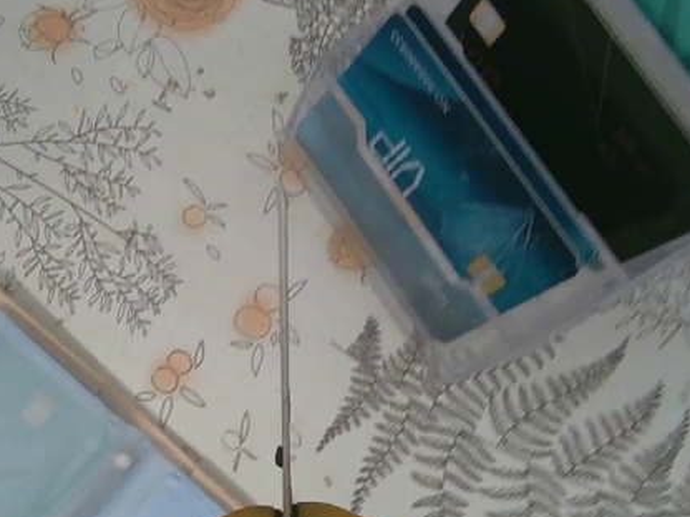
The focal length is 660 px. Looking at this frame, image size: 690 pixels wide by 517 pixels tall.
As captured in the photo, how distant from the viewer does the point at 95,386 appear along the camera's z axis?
0.22 m

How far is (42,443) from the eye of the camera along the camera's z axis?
0.702ft

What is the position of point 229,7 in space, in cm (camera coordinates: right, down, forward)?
(-4.3, -9.2, 24.2)

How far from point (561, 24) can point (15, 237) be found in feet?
0.63

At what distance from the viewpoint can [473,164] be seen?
0.615 feet

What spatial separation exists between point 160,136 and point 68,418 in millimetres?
106

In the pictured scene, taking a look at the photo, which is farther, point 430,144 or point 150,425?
point 150,425

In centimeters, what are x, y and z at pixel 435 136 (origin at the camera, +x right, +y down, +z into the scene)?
(2.5, -3.4, 19.2)

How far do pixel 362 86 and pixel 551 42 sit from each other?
0.05 m

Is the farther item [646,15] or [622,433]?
[622,433]

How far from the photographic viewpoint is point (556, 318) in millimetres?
187

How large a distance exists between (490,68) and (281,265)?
0.09 meters

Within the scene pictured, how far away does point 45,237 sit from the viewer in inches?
9.06

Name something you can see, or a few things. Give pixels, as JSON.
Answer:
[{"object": "clear box", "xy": [583, 290]}]

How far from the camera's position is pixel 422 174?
0.652 ft

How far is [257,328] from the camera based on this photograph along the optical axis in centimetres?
22.7

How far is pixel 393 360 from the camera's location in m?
0.23

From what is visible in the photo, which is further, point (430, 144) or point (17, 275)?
point (17, 275)
